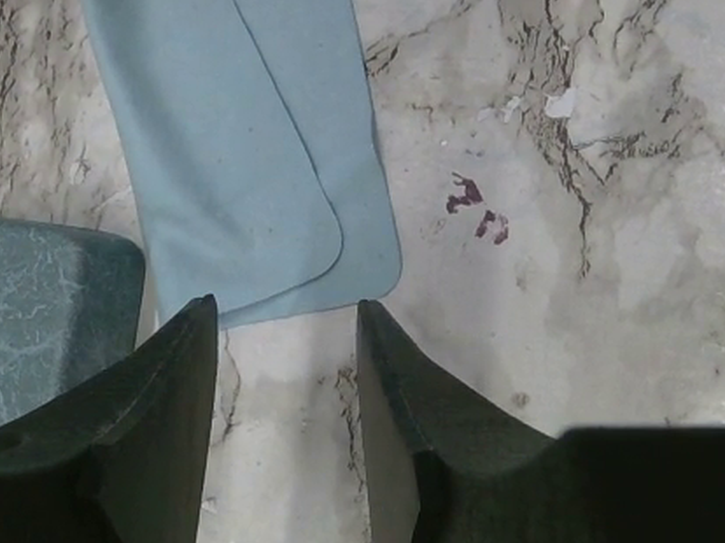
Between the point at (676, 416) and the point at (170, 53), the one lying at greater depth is the point at (170, 53).
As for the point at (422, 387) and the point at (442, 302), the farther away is the point at (442, 302).
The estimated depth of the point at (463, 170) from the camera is 7.2 inches.
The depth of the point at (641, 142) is 6.8 inches.
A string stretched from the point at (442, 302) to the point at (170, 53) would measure 4.4 inches.
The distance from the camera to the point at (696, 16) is 6.8 inches.
